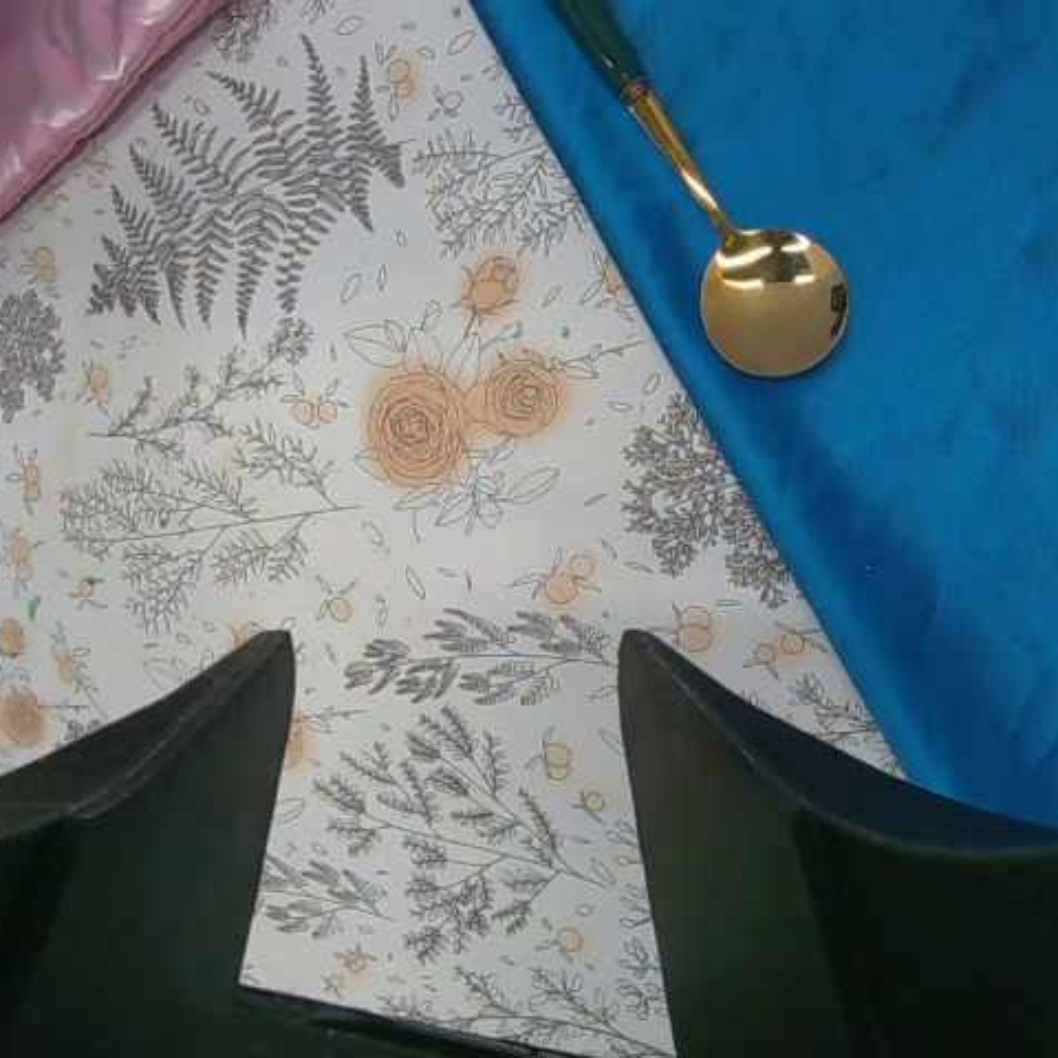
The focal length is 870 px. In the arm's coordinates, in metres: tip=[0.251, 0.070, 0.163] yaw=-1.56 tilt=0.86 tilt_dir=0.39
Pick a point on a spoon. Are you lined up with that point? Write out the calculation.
Spoon: at (776, 298)
Where the gripper would land if it went straight down: (642, 558)
Offset right in the image: about 0.042 m
Offset up in the image: about 0.079 m
Image right, in the arm's axes = (cos(yaw), sin(yaw)) = (cos(-1.56), sin(-1.56)) = (0.011, -1.000)
Image up, in the arm's axes = (-sin(yaw), cos(yaw)) = (1.000, 0.011)
Move = offset right * image right + offset up * image up = 0.042 * (0.011, -1.000) + 0.079 * (1.000, 0.011) = (0.079, -0.041) m
Goal = tip + move = (0.251, 0.070) + (0.079, -0.041) = (0.330, 0.029) m
Distance to move = sqrt(0.079^2 + (-0.041)^2) = 0.089 m
Lined up (within 0.02 m)? 0.089 >= 0.02, so no
